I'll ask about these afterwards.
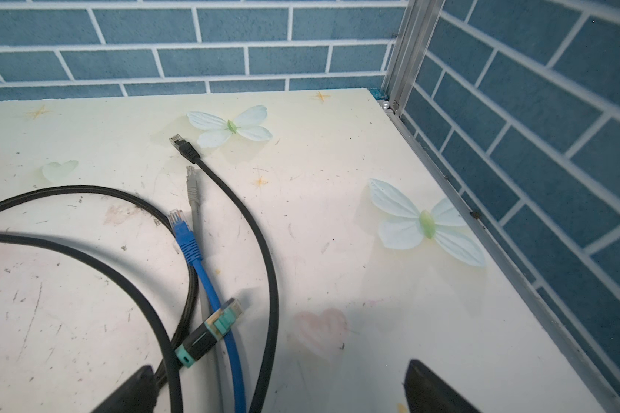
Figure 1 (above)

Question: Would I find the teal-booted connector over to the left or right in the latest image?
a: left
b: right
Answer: a: left

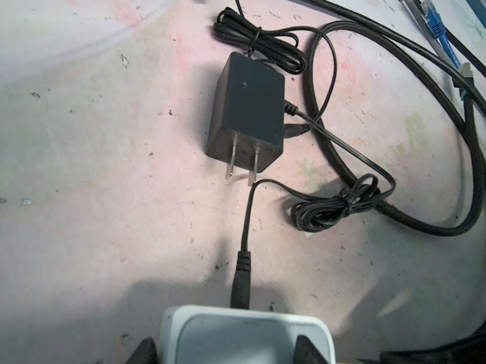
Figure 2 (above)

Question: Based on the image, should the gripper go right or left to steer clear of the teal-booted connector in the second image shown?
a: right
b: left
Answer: b: left

